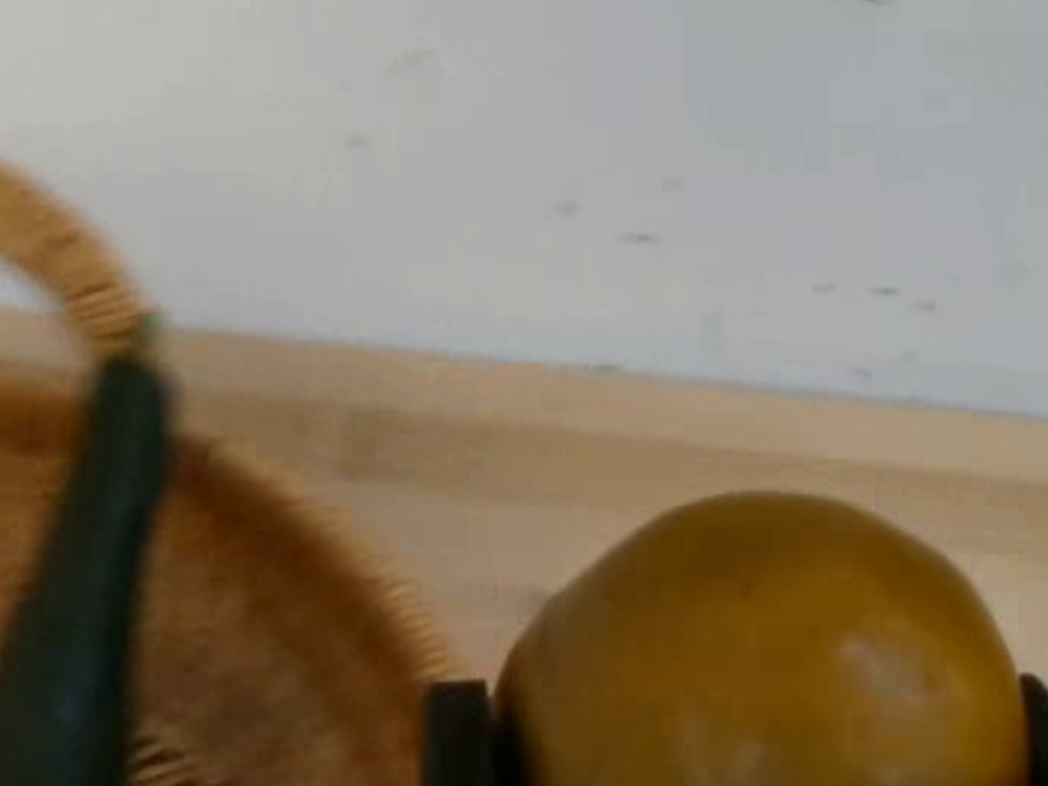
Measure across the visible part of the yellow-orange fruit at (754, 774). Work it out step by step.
True size: about 4.4 cm
Edge pixels: (529, 784), (1026, 762)
Size in the image = sqrt((1026 - 529)^2 + (784 - 762)^2) = 497 px
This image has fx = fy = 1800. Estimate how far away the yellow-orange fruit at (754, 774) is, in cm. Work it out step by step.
Distance = focal length * true size / size in the image = 1800 * 4.4 / 497 = 15.9 cm
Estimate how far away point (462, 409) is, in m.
0.49
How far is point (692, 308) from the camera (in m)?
0.53
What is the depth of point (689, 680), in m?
0.16
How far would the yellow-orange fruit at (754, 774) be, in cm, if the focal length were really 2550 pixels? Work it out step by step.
Distance = focal length * true size / size in the image = 2550 * 4.4 / 497 = 22.6 cm
